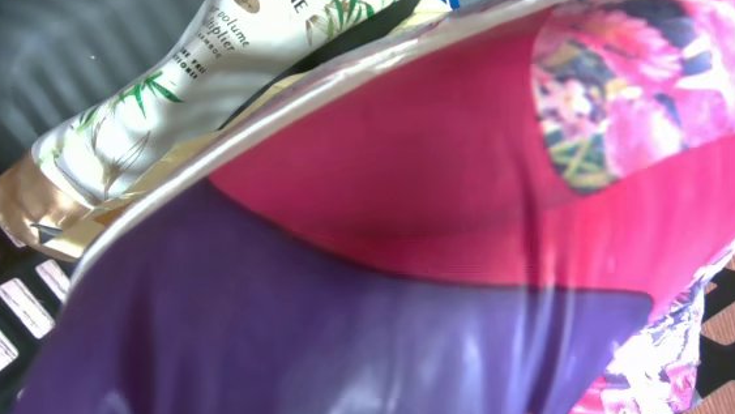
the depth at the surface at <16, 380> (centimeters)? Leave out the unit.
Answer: 15.2
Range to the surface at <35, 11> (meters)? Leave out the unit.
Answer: 0.190
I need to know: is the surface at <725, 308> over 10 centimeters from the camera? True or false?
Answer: True
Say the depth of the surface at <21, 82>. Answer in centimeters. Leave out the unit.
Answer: 20.0
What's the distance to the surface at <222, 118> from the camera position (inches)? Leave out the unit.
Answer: 7.6
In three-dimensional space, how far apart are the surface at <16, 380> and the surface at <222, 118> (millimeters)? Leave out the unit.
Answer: 126
